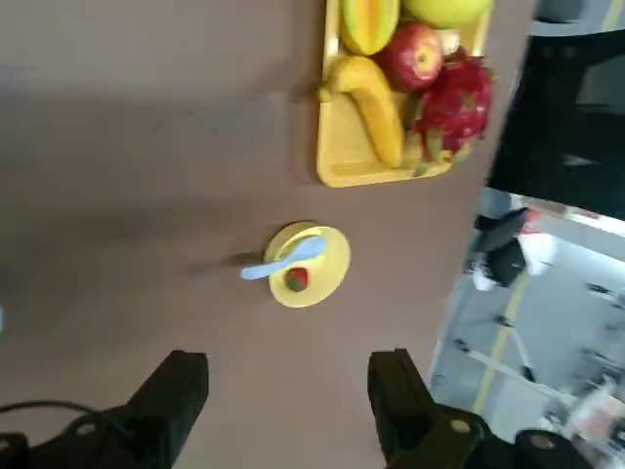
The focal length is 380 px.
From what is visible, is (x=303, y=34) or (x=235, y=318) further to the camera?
(x=235, y=318)

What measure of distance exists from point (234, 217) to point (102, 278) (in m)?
0.159

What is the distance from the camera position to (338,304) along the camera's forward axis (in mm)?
619

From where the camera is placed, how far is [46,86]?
317 mm

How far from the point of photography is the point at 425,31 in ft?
1.383

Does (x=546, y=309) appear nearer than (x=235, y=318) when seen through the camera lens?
No

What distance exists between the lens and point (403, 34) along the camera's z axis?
1.376 feet

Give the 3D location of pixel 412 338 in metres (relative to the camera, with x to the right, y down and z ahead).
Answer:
(0.201, 0.207, 0.782)

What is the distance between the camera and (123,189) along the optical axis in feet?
1.248

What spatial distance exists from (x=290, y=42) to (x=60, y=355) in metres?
0.425

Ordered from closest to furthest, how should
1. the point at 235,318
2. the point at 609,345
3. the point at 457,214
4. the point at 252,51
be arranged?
the point at 252,51
the point at 235,318
the point at 457,214
the point at 609,345

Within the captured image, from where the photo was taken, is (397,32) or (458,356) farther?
(458,356)

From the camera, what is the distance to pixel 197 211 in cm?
43.2

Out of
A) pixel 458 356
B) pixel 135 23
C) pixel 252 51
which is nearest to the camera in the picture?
pixel 135 23

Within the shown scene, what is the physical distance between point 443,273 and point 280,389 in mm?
384

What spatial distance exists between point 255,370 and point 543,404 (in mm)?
2297

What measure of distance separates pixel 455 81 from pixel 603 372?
5.675 meters

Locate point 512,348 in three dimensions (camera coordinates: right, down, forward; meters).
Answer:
(1.581, 0.882, 3.015)

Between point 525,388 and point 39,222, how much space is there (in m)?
2.619

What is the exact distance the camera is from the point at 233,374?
55.5 centimetres

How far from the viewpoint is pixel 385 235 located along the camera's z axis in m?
0.617

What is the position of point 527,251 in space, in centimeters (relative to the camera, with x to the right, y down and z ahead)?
(131.3, 8.1, 232.2)

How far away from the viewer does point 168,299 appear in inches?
17.83
